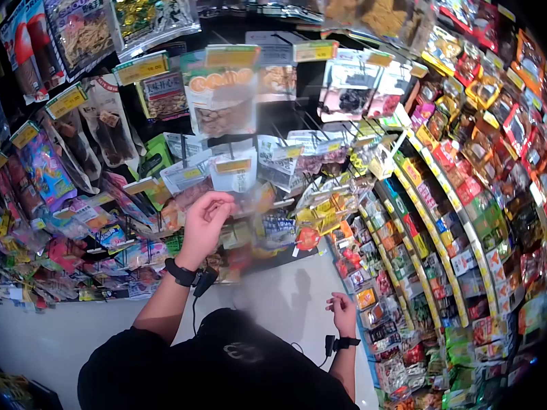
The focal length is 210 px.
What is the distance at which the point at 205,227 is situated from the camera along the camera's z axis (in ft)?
1.220

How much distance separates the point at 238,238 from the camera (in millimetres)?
1062

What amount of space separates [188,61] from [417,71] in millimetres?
576

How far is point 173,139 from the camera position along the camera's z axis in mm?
587

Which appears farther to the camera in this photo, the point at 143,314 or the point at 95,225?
the point at 95,225

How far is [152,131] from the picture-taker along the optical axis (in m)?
0.538

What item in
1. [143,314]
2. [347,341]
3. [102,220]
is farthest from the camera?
[102,220]

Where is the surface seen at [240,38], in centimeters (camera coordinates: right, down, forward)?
(-7.7, -43.6, 41.5)

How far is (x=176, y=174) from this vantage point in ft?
1.503

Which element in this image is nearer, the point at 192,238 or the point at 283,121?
the point at 192,238

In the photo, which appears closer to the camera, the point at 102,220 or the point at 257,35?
the point at 257,35

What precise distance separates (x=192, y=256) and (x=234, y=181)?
26.8 centimetres

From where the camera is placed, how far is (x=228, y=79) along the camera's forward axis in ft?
1.214

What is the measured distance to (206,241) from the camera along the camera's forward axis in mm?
374

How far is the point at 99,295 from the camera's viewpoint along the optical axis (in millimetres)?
1175

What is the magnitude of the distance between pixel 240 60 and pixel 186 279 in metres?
0.409

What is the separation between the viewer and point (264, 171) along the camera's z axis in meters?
0.735

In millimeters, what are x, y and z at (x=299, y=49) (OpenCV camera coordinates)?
(49, -264, 285)

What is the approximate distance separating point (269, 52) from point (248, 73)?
150mm

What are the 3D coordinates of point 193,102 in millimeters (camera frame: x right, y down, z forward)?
(-168, -219, 385)

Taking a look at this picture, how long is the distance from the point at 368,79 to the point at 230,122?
15.74 inches

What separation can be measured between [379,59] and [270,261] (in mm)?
1526

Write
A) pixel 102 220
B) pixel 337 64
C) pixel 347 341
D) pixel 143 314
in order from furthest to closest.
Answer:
1. pixel 102 220
2. pixel 347 341
3. pixel 337 64
4. pixel 143 314
